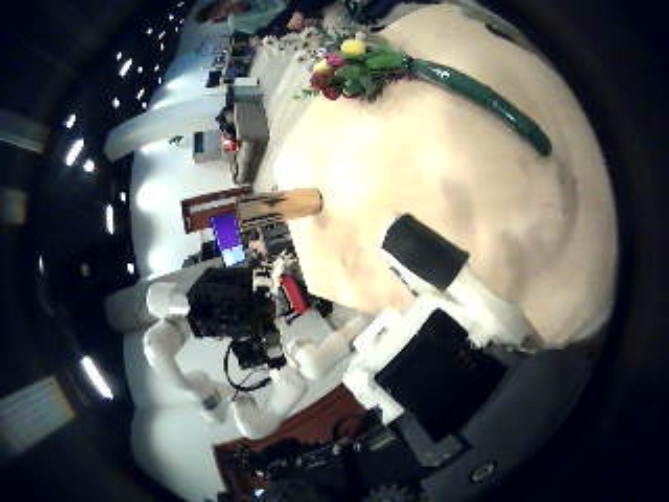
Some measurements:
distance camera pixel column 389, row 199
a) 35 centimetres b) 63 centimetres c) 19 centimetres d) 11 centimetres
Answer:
a
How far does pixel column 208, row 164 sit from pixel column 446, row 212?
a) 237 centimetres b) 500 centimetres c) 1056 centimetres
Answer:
b
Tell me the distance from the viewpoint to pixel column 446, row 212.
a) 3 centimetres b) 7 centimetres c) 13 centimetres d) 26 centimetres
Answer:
d
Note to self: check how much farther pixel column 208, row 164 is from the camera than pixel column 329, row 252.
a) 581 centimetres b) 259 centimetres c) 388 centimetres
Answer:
b
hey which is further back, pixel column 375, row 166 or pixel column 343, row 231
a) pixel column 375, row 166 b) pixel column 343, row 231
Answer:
b
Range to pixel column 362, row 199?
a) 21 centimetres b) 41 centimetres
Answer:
b
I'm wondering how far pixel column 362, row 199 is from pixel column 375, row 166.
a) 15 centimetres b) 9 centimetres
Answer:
b
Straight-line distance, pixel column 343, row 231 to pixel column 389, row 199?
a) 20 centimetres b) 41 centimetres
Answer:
a
